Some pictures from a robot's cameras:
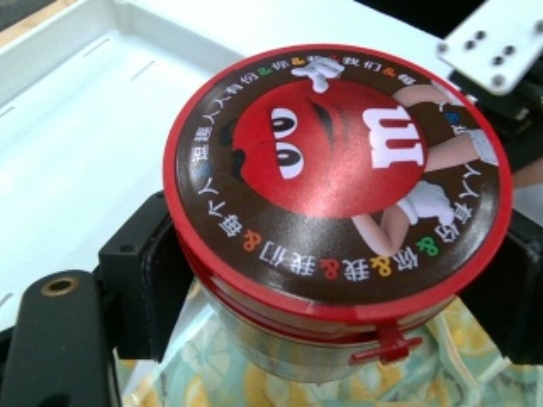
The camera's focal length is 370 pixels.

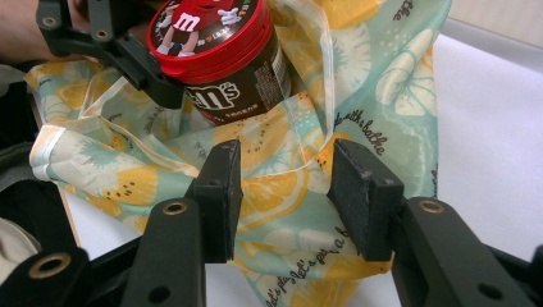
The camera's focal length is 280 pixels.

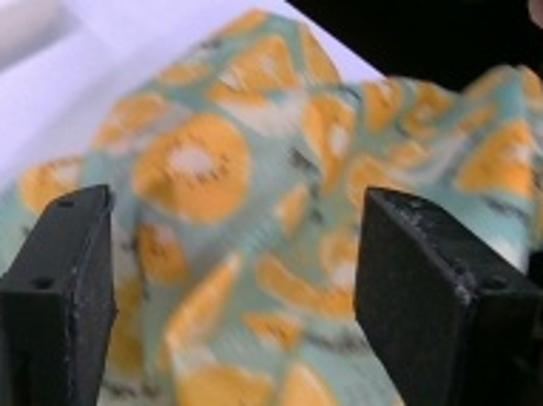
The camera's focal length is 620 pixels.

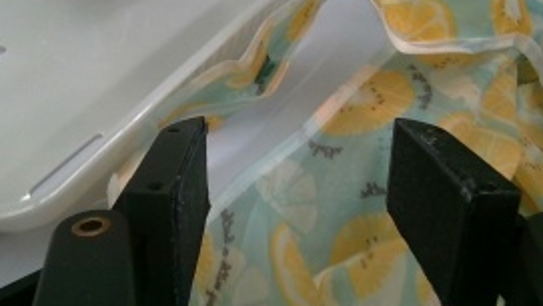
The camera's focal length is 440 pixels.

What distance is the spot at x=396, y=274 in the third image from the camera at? About 0.095 meters.
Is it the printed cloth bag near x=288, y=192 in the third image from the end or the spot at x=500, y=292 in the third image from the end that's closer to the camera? The spot at x=500, y=292 in the third image from the end.
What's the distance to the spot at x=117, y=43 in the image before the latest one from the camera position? About 0.410 meters.
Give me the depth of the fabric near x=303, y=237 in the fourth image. About 0.168 meters.
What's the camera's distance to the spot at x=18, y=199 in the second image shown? About 0.307 meters.
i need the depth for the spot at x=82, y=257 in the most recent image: About 0.063 meters.
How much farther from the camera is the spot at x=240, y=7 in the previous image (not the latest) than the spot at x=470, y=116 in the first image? 0.450 meters.
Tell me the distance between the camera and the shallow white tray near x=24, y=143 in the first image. About 0.298 meters.
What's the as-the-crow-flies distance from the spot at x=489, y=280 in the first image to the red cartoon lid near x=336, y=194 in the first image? About 0.044 meters.
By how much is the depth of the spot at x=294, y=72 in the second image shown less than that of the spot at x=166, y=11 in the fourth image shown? 0.031 meters.
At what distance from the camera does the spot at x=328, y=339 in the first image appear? About 0.064 meters.
